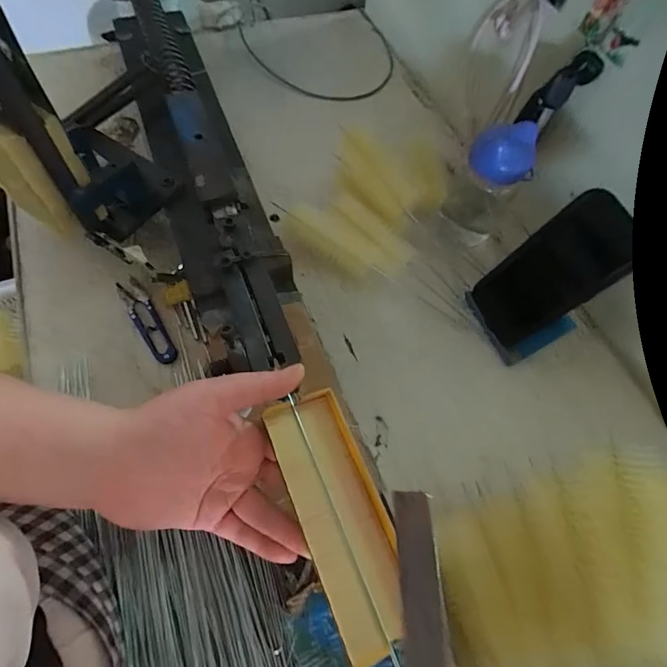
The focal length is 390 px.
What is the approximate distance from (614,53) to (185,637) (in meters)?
0.620

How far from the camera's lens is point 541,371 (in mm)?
422

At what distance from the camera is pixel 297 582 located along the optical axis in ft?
0.980

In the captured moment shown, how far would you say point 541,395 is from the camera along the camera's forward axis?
1.340 ft

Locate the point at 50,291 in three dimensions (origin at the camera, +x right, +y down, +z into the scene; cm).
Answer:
(-31.7, -4.7, 44.1)

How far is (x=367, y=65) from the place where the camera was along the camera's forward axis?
76.3 cm

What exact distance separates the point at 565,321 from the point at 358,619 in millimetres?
321

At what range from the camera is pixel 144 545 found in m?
0.332

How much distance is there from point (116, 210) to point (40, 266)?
14.3cm

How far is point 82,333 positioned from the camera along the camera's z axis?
429 millimetres

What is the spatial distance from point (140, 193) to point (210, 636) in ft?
1.327

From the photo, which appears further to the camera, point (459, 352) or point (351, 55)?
point (351, 55)

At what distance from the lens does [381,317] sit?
44.7cm

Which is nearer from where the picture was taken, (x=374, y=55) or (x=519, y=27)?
(x=519, y=27)

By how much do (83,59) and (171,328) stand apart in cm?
53.5

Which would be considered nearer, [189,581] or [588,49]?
[189,581]

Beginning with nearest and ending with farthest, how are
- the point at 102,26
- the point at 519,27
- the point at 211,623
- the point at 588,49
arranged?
the point at 211,623
the point at 588,49
the point at 519,27
the point at 102,26

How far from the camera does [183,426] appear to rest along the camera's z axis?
8.11 inches

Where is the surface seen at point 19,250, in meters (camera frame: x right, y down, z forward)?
(-0.359, -0.095, 0.450)

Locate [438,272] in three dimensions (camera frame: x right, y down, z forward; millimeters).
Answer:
(122, -71, 458)

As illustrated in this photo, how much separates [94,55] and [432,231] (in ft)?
2.005

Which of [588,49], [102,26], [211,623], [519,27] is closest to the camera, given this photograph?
[211,623]

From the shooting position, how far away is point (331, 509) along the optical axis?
23.3 centimetres
